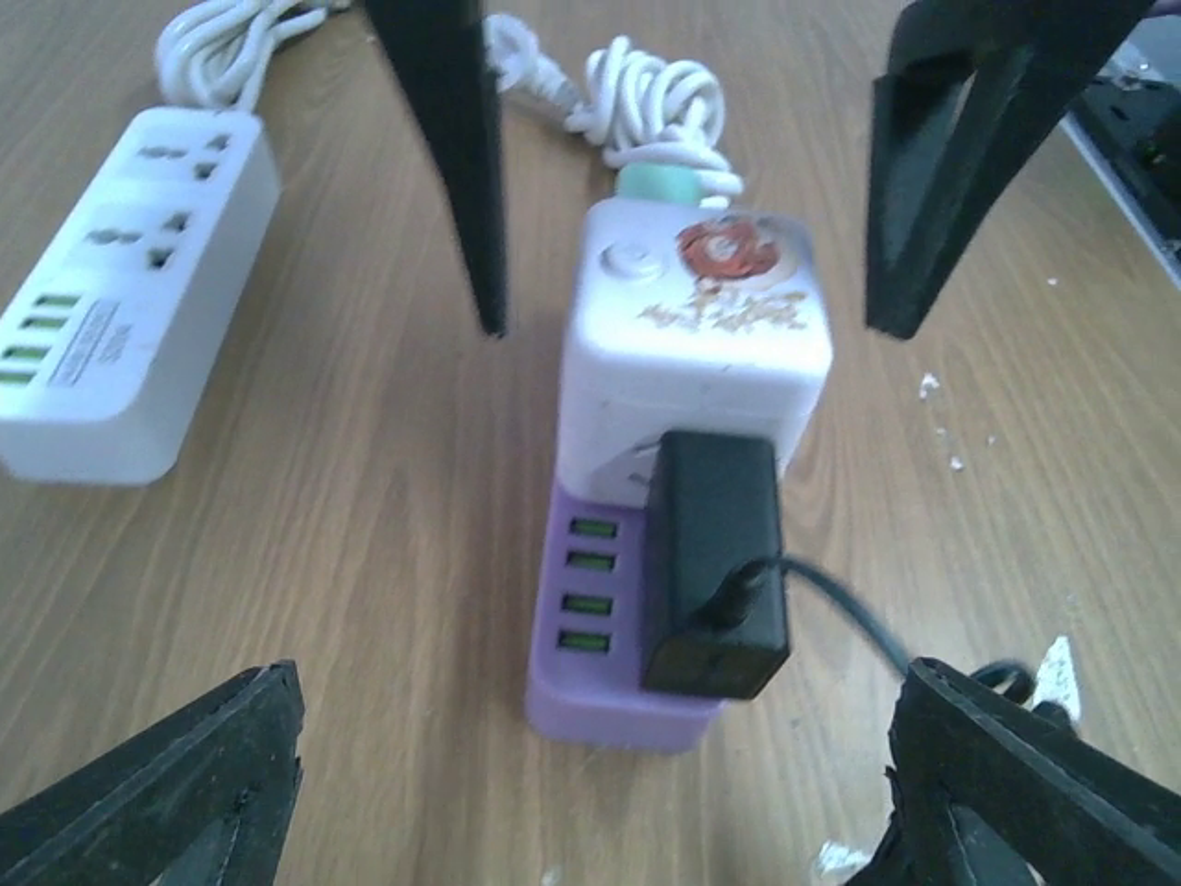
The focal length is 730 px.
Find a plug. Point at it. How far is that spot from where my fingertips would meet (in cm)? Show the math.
Where the fingertips would meet: at (593, 710), depth ≈ 9.5 cm
Plug: at (716, 560), depth ≈ 14.2 cm
Forward = object depth - fingertip depth = 14.2 - 9.5 = 4.7 cm
Right of the fingertips ≈ 2.5 cm
Down from the fingertips ≈ -1.3 cm
Total distance = √(forward² + right² + down²) = √(4.7² + 2.5² + (-1.3)²) = 5.5 cm
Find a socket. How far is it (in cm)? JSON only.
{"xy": [698, 314], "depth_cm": 15.3}
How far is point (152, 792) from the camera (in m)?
0.065
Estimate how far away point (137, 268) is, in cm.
23.2
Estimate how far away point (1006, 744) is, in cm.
6.9
